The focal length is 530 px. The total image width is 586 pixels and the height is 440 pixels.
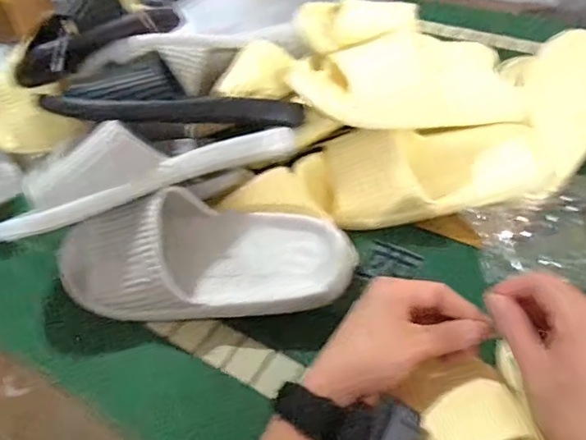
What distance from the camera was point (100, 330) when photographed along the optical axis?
0.498 meters

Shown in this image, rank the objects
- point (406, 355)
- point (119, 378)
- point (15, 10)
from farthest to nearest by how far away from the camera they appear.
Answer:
point (15, 10), point (119, 378), point (406, 355)

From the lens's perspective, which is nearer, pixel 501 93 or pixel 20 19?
pixel 501 93

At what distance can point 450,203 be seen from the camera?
53.8 centimetres

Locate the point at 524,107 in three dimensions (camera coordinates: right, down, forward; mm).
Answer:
(258, -126, 588)

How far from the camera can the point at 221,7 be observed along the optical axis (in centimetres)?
102.0

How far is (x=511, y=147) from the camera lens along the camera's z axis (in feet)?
1.872

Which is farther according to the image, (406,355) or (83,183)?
(83,183)

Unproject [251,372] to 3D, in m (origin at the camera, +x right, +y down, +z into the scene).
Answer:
(-0.036, 0.132, 0.458)

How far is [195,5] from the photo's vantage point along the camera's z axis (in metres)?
1.019

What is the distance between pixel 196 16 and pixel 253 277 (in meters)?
0.725

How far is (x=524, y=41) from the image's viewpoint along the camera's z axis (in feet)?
2.743

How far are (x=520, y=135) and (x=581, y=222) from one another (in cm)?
11.3

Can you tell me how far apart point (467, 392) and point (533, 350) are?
6.6 centimetres

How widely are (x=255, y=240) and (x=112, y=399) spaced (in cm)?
18.0

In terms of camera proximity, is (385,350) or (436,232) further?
(436,232)

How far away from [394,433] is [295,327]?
0.155 metres

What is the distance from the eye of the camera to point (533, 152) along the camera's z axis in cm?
57.2

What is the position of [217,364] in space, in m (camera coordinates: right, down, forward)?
(-0.067, 0.128, 0.468)

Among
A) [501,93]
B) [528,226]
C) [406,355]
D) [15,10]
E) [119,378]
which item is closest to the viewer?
[406,355]

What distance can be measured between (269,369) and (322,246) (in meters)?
0.117

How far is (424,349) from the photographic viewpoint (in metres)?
0.368

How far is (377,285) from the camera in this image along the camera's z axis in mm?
395
